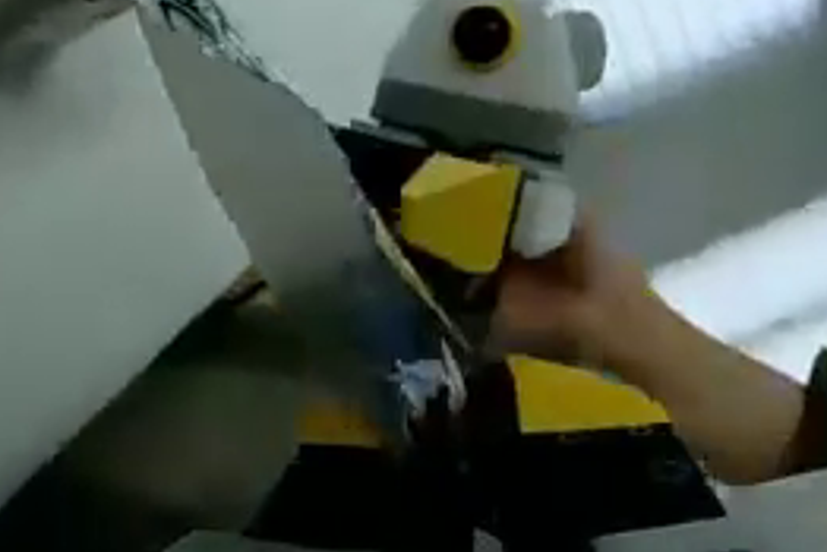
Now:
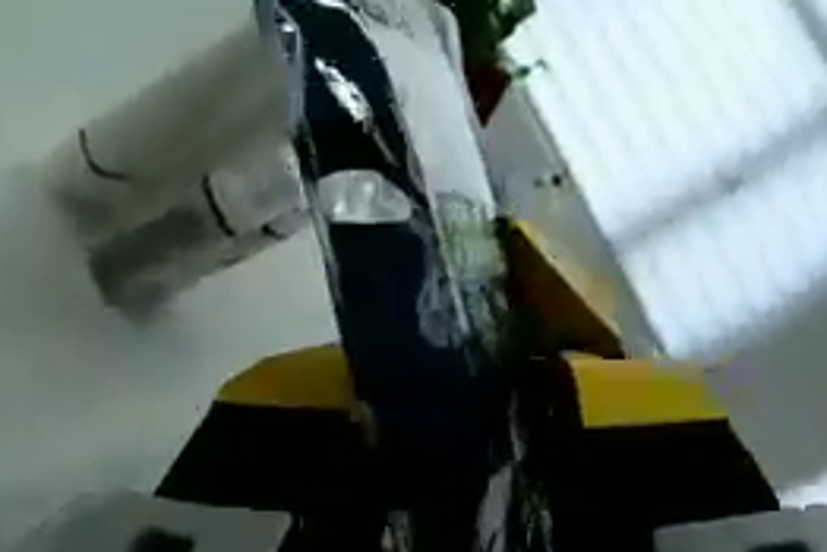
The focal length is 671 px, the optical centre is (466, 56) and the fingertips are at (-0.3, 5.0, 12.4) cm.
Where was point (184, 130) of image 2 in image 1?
out of view
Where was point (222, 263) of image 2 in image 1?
[96, 18]
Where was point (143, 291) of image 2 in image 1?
[22, 54]
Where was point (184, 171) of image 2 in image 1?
out of view
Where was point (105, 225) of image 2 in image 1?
out of view
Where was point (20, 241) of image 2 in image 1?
out of view
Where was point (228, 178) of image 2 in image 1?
out of view
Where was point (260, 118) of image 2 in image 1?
out of view
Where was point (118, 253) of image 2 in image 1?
out of view
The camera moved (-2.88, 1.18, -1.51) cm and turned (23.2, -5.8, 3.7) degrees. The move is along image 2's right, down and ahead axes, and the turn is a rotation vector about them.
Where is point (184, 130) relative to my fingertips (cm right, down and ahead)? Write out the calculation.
In image 1: out of view, so can't triangulate
Depth by eye: about 27.1 cm
Right of the camera: about -12.2 cm
Down from the camera: about 3.2 cm
From the fingertips = (right, down, depth) - fingertips = (-12.2, 3.2, 27.1) - (-0.3, 5.0, 12.4) = (-11.9, -1.8, 14.7) cm
Between the fingers? no
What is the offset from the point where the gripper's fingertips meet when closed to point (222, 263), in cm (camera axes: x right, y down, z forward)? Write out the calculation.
In image 1: (96, 18)
Lens distortion: too large to triangulate
Depth by eye: about 30.0 cm
Right of the camera: about -11.8 cm
Down from the camera: about 10.1 cm
From the fingertips = (right, down, depth) - fingertips = (-11.8, 10.1, 30.0) - (-0.3, 5.0, 12.4) = (-11.5, 5.1, 17.6) cm
Between the fingers? no
